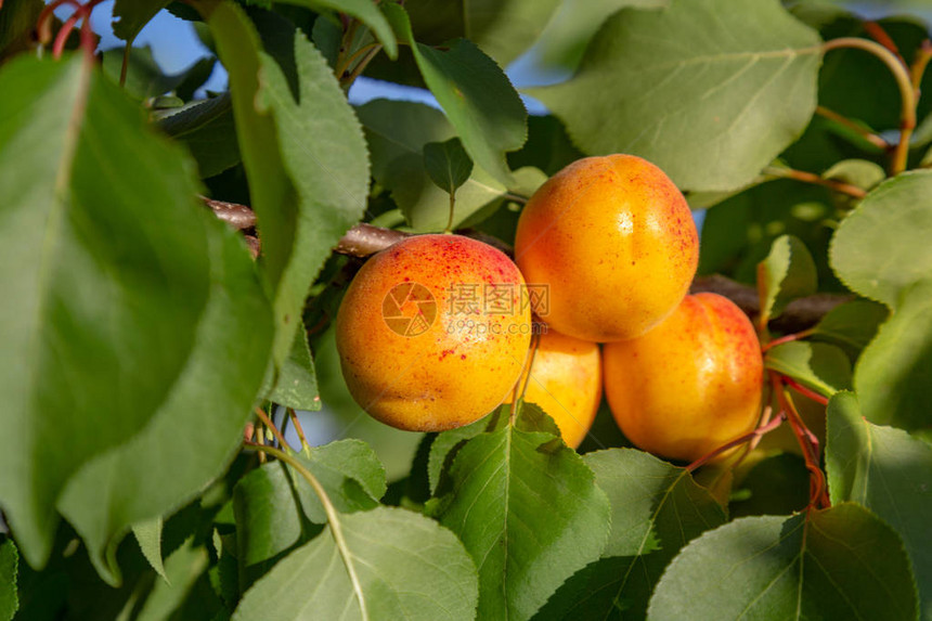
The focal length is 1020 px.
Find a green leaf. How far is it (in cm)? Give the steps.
Position in the image: (370, 574)
Edge pixels: (244, 596), (471, 561)
Span in pixels = sqrt((471 - 244)^2 + (596 - 561)^2) = 230 px
Physical span: about 5.2 cm
Depth = focal length * physical span / span in pixels = 1020 * 5.2 / 230 = 23.1 cm
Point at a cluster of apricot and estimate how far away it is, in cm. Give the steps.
Position in the image: (580, 298)
Edge pixels: (339, 318), (749, 321)
Span in pixels = sqrt((749 - 339)^2 + (321 - 318)^2) = 410 px
Physical span: about 10.2 cm
Depth = focal length * physical span / span in pixels = 1020 * 10.2 / 410 = 25.4 cm
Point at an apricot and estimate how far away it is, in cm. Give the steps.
Position in the image: (434, 333)
Edge pixels: (371, 413), (496, 250)
Span in pixels = sqrt((496 - 371)^2 + (413 - 250)^2) = 205 px
Physical span: about 4.8 cm
Depth = focal length * physical span / span in pixels = 1020 * 4.8 / 205 = 23.9 cm
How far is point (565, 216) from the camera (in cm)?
25.6
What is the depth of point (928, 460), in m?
0.254
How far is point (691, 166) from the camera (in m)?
0.312
